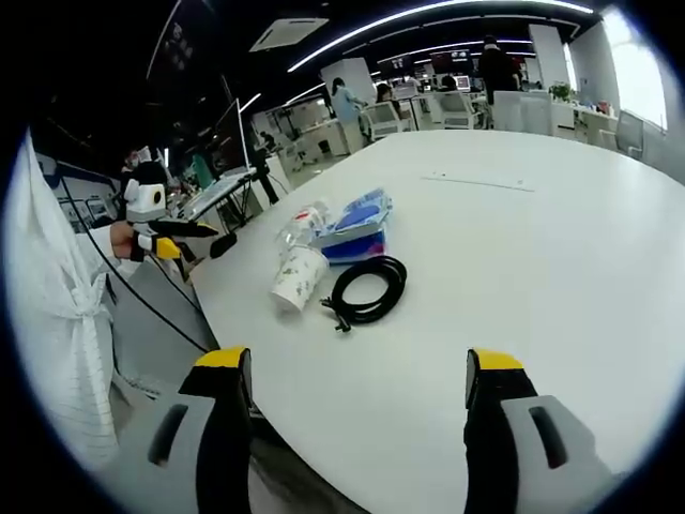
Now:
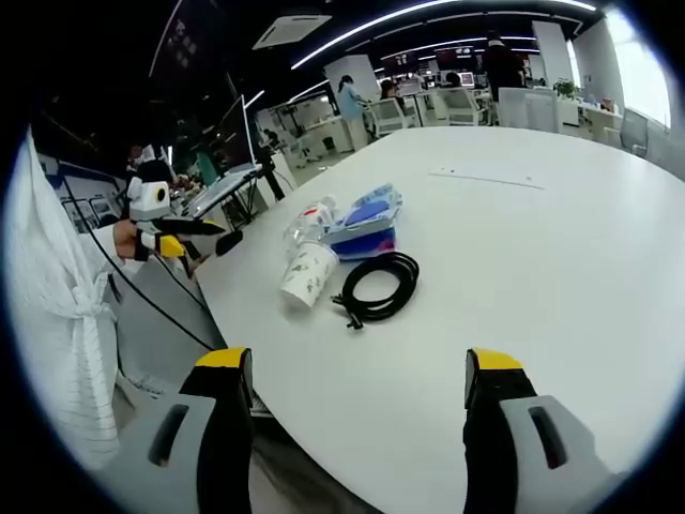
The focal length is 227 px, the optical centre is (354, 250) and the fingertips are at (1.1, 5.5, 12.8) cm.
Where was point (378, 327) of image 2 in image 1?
[366, 329]
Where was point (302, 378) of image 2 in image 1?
[293, 379]
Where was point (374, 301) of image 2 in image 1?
[362, 304]
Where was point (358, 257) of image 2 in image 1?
[347, 261]
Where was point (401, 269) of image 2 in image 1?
[390, 272]
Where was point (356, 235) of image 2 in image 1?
[346, 239]
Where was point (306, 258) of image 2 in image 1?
[296, 262]
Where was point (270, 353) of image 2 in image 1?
[263, 355]
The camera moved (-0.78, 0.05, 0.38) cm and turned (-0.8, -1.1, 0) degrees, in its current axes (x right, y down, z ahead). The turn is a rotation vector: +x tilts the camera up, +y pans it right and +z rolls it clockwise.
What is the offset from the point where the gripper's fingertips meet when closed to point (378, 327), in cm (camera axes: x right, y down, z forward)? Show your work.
In image 1: (366, 329)
Lens distortion: small
Corrected for the turn = (366, 329) rotated by (0.8, 1.1, 0) degrees = (370, 326)
Disparity in x = 370 - 378 = -8 px, too small to triangulate
Estimated depth ≈ 25.2 cm
Right of the camera ≈ 2.8 cm
Down from the camera ≈ 8.9 cm
Offset = (right, down, depth) - fingertips = (2.8, 8.9, 25.2) - (1.1, 5.5, 12.8) = (1.7, 3.4, 12.4) cm
Between the fingers? no
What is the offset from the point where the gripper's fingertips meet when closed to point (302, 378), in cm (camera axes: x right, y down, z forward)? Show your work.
In image 1: (293, 379)
Lens distortion: too large to triangulate
Estimated depth ≈ 22.4 cm
Right of the camera ≈ -6.0 cm
Down from the camera ≈ 14.6 cm
Offset = (right, down, depth) - fingertips = (-6.0, 14.6, 22.4) - (1.1, 5.5, 12.8) = (-7.1, 9.1, 9.6) cm
Between the fingers? no
